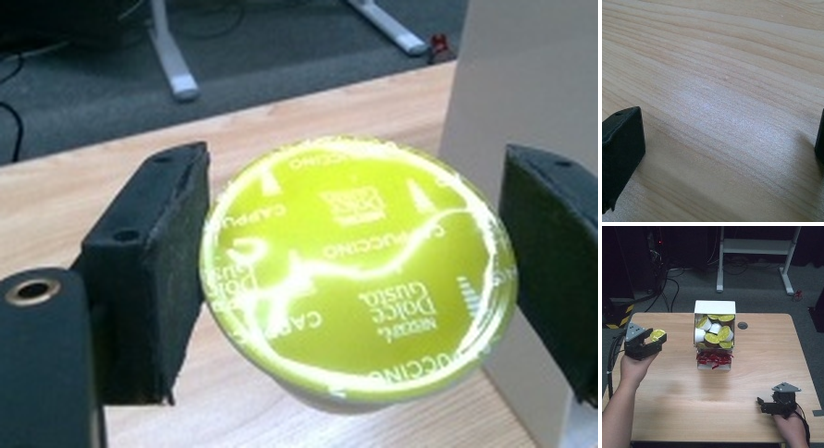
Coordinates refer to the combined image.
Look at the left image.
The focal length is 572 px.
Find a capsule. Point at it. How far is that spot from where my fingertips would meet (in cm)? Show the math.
Where the fingertips would meet: pixel (348, 192), depth ≈ 11.4 cm
Capsule: pixel (355, 270), depth ≈ 8.6 cm
Forward = object depth − fingertip depth = 8.6 − 11.4 = -2.8 cm
Right of the fingertips ≈ -0.1 cm
Down from the fingertips ≈ 1.0 cm
Distance = √(forward² + right² + down²) = √((-2.8)² + (-0.1)² + 1.0²) = 3.0 cm
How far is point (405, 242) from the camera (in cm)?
8.9
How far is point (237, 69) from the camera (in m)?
1.758
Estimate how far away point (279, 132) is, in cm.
45.6
